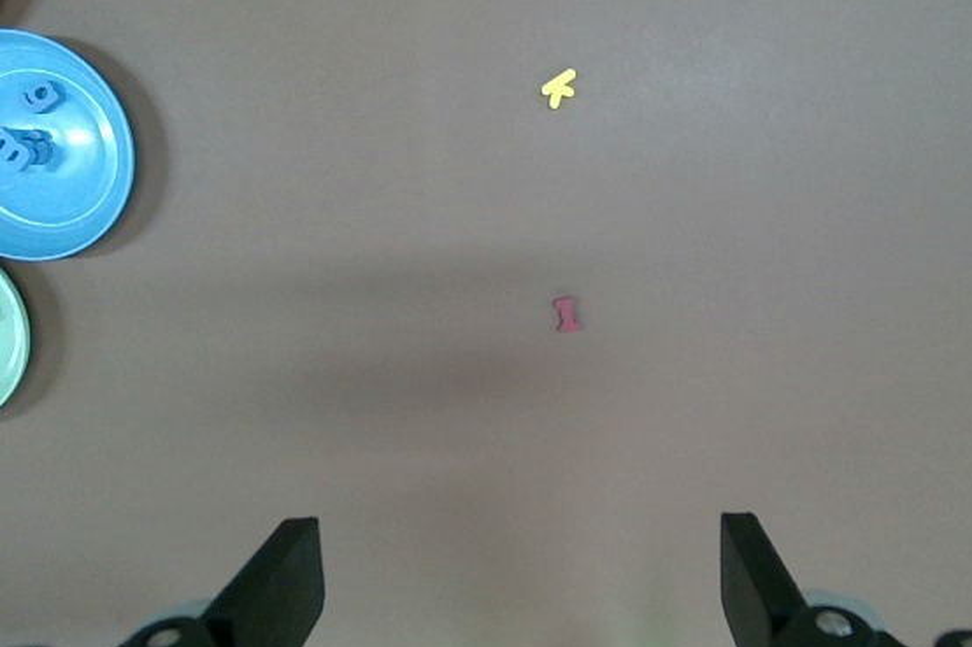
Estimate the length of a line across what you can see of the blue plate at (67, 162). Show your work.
Physical span ~ 17.9 cm
Edges: (67, 49), (67, 255)
Span in pixels = 255 - 49 = 206 px
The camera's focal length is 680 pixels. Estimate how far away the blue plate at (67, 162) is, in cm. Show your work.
Distance = focal length * physical span / span in pixels = 680 * 17.9 / 206 = 59.1 cm
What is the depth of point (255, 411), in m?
0.657
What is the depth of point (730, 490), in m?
0.667
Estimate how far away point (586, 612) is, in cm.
69.3
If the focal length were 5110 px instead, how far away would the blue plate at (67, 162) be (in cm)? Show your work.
Distance = focal length * physical span / span in pixels = 5110 * 17.9 / 206 = 444.0 cm
